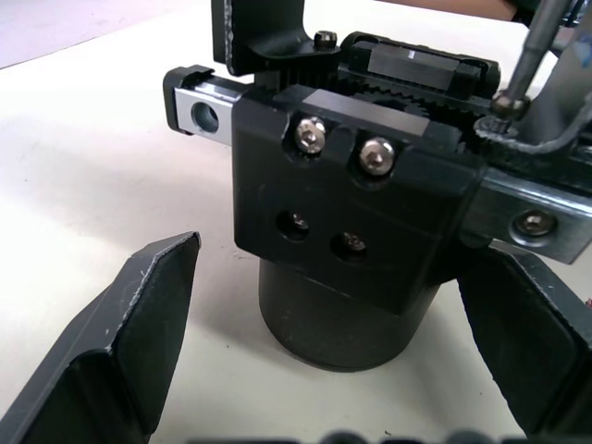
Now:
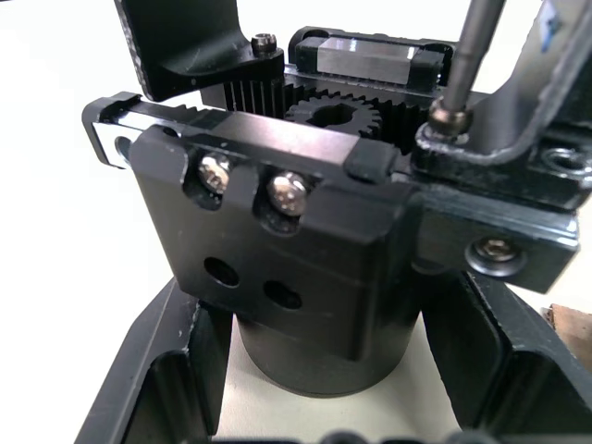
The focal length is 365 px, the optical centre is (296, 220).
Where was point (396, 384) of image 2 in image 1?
[412, 367]
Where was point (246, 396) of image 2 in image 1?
[261, 367]
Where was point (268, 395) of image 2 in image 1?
[285, 367]
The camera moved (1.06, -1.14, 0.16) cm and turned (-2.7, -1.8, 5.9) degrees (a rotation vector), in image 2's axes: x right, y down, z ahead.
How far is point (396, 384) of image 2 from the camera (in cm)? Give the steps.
Same point in image 1: (412, 367)
Lens distortion: small
Corrected for the turn = (412, 367) rotated by (2.7, 1.8, -5.9) degrees = (436, 336)
Disparity in y = 336 - 384 = -48 px
Pixels from centre = 336 - 220 = 116 px
Depth = (focal length × move down - pixels from centre × move ahead) / disparity = (365 × (-1.14) - 116 × 0.16) / (-48) = (-416.1 - 18.56) / (-48) = -434.66 / (-48) = 9.1 cm
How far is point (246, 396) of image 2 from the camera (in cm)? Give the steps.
Same point in image 1: (261, 367)
Lens distortion: small
Corrected for the turn = (261, 367) rotated by (2.7, 1.8, -5.9) degrees = (287, 349)
Disparity in y = 349 - 396 = -47 px
Pixels from centre = 349 - 220 = 129 px
Depth = (focal length × move down - pixels from centre × move ahead) / disparity = (365 × (-1.14) - 129 × 0.16) / (-47) = (-416.1 - 20.64) / (-47) = -436.74 / (-47) = 9.3 cm
